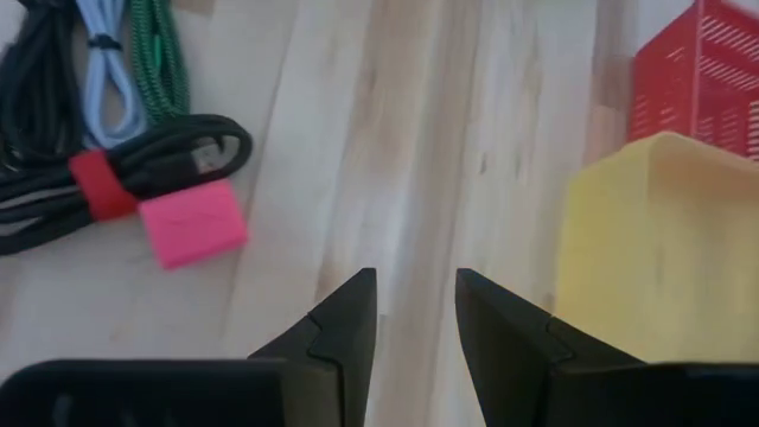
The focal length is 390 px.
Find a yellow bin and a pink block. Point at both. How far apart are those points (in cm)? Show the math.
Yellow bin: pixel (659, 253), depth: about 29.5 cm
Pink block: pixel (193, 220), depth: about 17.3 cm
Offset in the image plane: about 30.1 cm
Depth offset = 29.5 - 17.3 = 12.2 cm
Distance = sqrt(offset in the image plane^2 + depth offset^2) = sqrt(30.1^2 + 12.2^2) = 32.5 cm
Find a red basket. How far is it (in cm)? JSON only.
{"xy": [696, 64], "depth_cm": 24.5}
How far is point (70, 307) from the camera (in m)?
0.183
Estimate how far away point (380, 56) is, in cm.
24.3
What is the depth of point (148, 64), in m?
0.189
